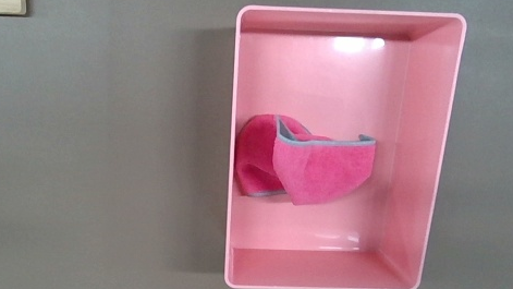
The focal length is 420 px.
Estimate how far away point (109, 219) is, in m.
0.60
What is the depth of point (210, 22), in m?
0.53
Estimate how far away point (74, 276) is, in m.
0.62
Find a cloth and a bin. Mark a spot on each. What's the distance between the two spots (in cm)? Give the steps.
Cloth: pixel (313, 167), depth: about 49.1 cm
Bin: pixel (324, 269), depth: about 55.2 cm
Gap across the image: about 13.4 cm
Depth gap = 55.2 - 49.1 = 6.1 cm
Straight-line distance = sqrt(gap across the image^2 + depth gap^2) = sqrt(13.4^2 + 6.1^2) = 14.7 cm
